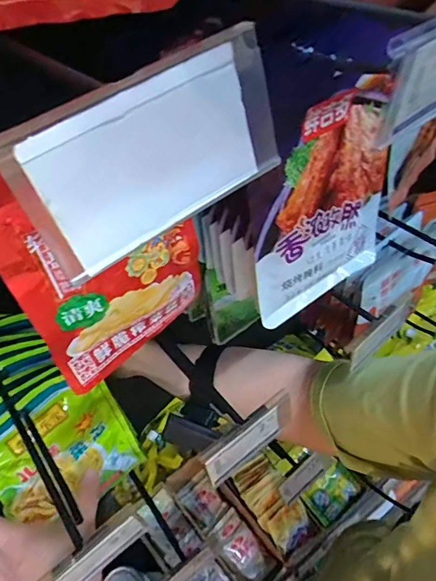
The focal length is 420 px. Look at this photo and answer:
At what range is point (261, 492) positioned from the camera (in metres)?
0.886

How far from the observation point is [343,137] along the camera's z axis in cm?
27.0

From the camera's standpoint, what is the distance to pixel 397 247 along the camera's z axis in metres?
0.462

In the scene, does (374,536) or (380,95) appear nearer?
(380,95)

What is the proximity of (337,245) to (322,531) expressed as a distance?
2.677 feet

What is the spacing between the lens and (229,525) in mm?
882

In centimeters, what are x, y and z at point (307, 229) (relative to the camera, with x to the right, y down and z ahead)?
(6.1, -4.1, 28.6)

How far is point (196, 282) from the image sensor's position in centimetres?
30.4

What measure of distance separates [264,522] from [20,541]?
64.1cm

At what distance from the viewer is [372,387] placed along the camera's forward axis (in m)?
0.339

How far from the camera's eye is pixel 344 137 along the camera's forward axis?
271 millimetres

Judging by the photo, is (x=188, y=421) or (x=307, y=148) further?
(x=188, y=421)

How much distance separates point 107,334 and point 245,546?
30.67 inches

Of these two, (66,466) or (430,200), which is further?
(430,200)

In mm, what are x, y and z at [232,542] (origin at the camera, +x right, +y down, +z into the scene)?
(29, 516, 861)

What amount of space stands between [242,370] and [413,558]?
21.1 cm

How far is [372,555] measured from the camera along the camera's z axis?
1.440 feet

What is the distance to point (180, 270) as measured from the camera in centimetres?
28.0

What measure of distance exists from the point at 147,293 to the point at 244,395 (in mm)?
207

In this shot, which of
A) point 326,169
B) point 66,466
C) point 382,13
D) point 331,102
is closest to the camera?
point 382,13

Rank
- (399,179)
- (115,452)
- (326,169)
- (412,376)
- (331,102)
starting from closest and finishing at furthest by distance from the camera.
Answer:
(331,102) < (326,169) < (412,376) < (399,179) < (115,452)

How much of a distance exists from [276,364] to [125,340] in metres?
0.204

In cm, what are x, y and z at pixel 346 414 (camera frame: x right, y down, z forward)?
(10.7, 10.3, 35.1)
